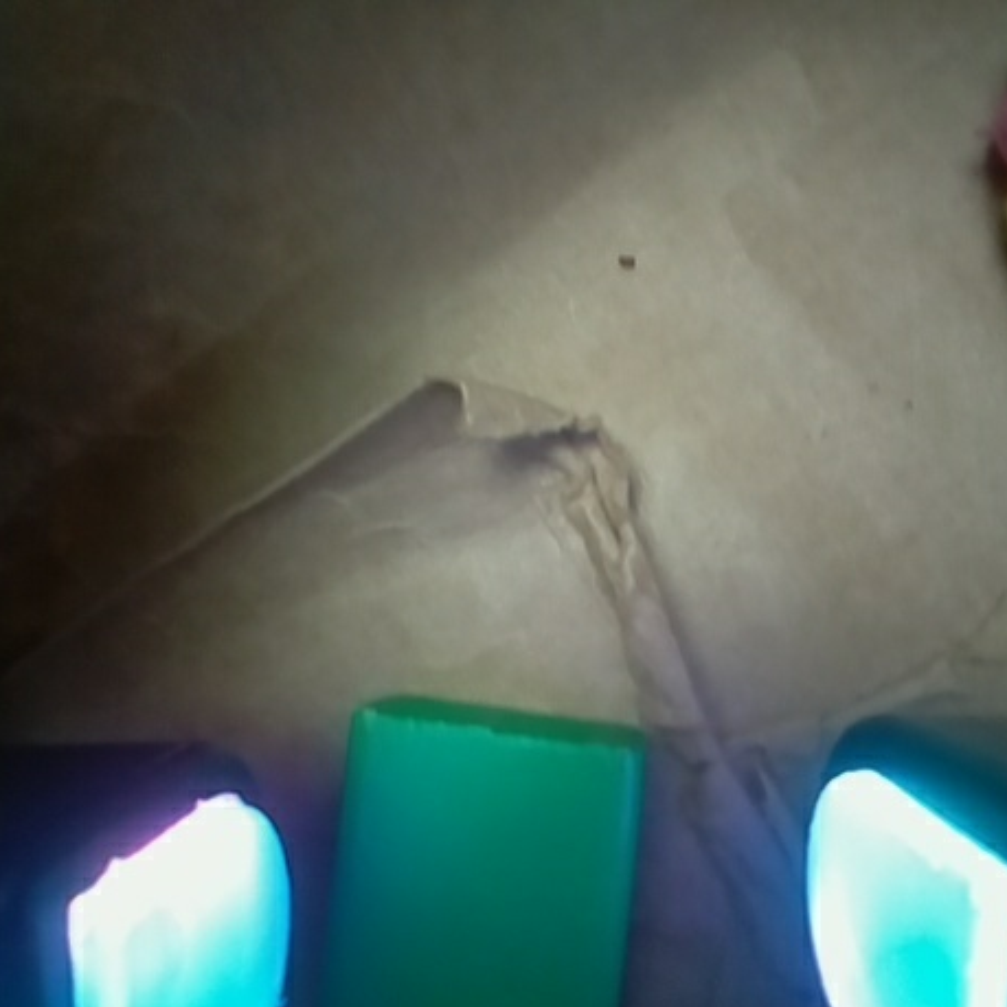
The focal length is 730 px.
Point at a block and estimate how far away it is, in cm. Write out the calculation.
Location: (488, 823)
Edge pixels: (337, 870), (629, 903)
Size in pixels = √((629 - 337)² + (903 - 870)²) = 294 px
True size ≈ 3.0 cm
Depth = focal length · true size / size in pixels = 730 · 3.0 / 294 = 7.4 cm
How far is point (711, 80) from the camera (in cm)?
8.8
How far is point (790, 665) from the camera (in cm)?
8.1
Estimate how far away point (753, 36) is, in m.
0.087
